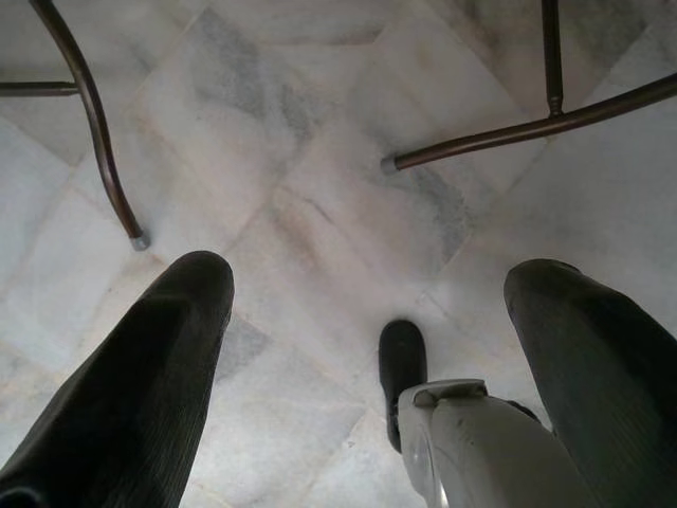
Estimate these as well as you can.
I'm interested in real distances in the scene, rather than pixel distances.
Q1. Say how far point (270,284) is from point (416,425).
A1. 369 mm

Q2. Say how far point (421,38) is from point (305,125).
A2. 221 mm

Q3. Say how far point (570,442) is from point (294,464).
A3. 628 mm

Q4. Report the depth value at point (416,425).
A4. 325 mm

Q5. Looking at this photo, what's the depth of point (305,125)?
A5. 656 mm

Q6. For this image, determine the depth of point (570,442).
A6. 80 mm

